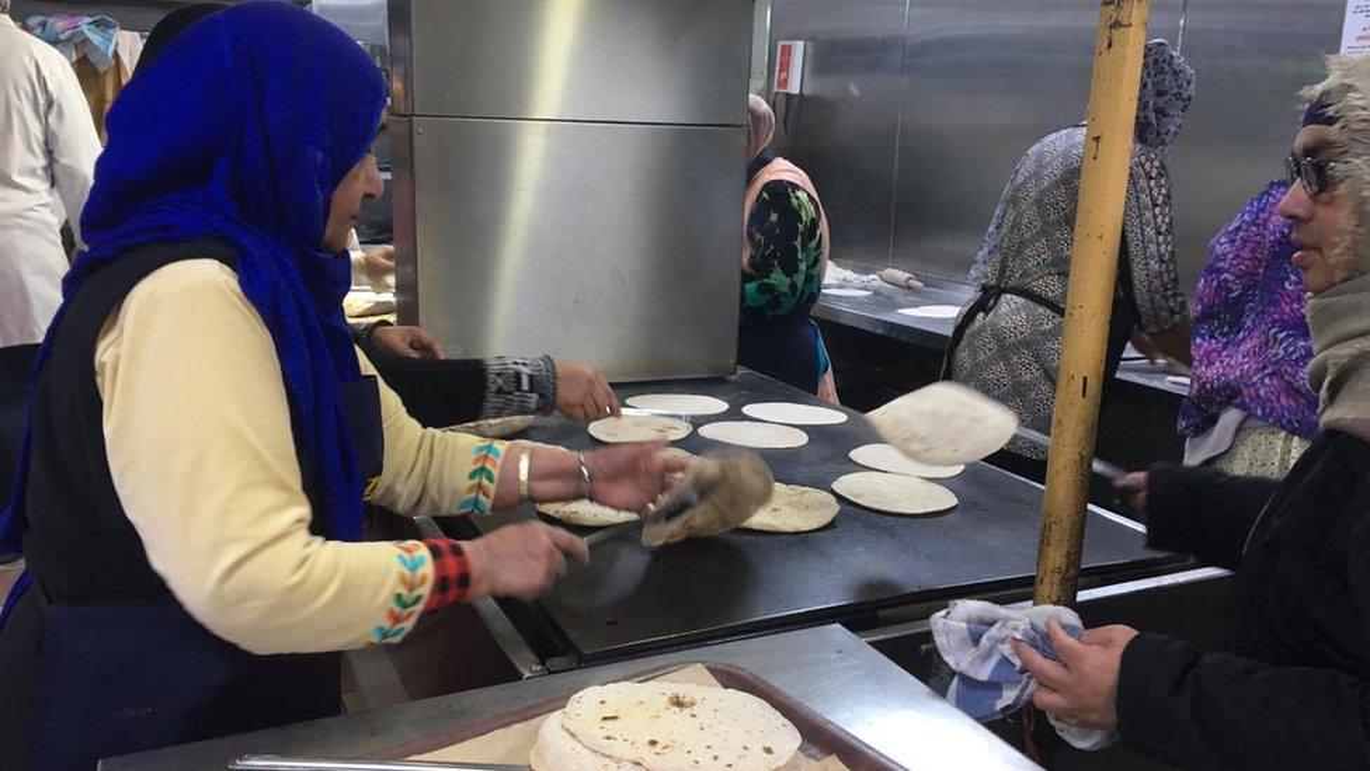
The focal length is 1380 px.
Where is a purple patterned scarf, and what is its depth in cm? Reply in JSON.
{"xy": [1252, 326], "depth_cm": 234.3}
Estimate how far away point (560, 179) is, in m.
2.818
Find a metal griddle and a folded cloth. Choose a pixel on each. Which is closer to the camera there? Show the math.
Metal griddle: pixel (792, 563), depth: about 186.8 cm
Folded cloth: pixel (1000, 662), depth: about 149.3 cm
Depths: 149.3 < 186.8
Answer: folded cloth
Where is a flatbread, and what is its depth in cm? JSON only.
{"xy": [680, 728], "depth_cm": 132.0}
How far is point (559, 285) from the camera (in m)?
2.867
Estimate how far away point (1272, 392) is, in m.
2.286
